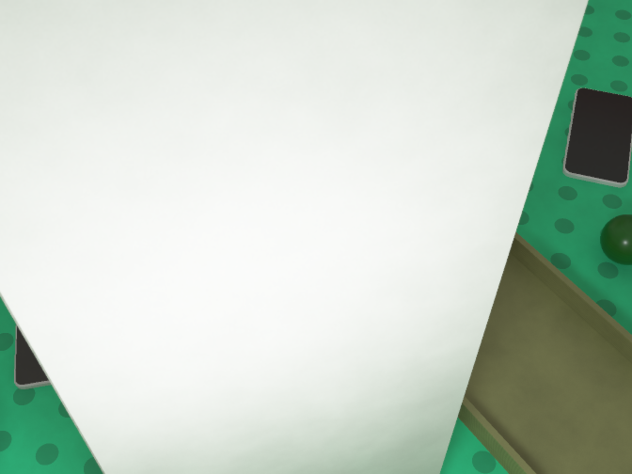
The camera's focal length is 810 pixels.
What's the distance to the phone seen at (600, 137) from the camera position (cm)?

103.4

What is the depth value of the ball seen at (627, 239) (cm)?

88.5

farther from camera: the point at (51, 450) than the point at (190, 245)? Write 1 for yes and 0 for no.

1

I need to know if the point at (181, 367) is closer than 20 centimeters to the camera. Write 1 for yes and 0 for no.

0

